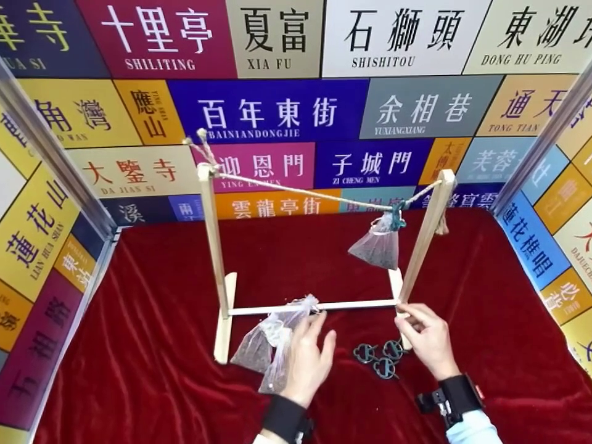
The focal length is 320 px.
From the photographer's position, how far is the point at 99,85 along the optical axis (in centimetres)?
69.6

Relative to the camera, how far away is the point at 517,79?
716mm

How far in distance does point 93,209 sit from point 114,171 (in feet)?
0.505

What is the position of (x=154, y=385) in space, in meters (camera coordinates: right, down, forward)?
(-0.296, 0.342, 0.699)

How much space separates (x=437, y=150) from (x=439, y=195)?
0.485 metres

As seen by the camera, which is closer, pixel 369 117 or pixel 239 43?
pixel 239 43

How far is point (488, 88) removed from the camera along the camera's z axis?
0.731 meters

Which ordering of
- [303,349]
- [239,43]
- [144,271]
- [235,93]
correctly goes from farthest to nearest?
[144,271] → [235,93] → [239,43] → [303,349]

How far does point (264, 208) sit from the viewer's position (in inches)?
39.58

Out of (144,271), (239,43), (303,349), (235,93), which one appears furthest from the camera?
(144,271)

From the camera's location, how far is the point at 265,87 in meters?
0.702

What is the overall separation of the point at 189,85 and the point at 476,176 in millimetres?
822

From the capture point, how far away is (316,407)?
64.8cm

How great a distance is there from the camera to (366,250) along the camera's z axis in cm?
56.7

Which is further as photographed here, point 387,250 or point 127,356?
point 127,356

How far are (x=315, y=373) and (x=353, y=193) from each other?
581 mm

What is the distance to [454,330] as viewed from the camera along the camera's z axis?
75.2 centimetres

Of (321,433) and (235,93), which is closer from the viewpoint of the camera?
(321,433)

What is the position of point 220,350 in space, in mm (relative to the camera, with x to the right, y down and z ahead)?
(-167, 288, 736)

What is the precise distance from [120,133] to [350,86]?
21.16 inches

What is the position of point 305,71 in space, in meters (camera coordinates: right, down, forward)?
(0.022, -0.305, 0.667)

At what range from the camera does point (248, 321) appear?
0.783m

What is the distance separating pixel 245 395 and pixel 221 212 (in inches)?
20.58
